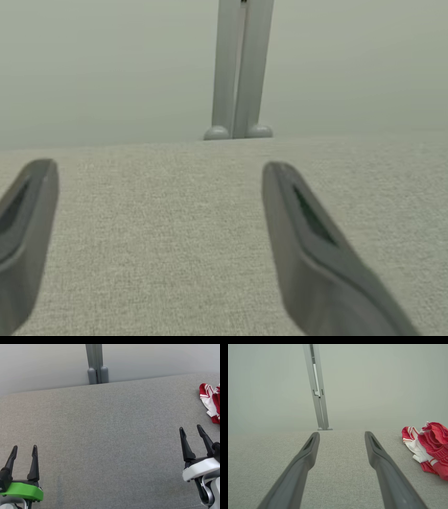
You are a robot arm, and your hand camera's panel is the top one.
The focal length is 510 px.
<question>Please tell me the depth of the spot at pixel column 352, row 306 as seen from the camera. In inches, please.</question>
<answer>3.0 in</answer>
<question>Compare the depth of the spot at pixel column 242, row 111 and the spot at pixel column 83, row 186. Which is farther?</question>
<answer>the spot at pixel column 242, row 111</answer>
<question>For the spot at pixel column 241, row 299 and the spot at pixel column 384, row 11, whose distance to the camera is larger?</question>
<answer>the spot at pixel column 384, row 11</answer>
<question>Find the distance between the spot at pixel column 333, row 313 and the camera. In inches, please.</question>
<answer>3.1 in</answer>
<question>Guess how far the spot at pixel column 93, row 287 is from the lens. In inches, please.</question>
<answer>11.5 in</answer>
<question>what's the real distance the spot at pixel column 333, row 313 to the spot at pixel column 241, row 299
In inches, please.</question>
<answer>8.8 in</answer>
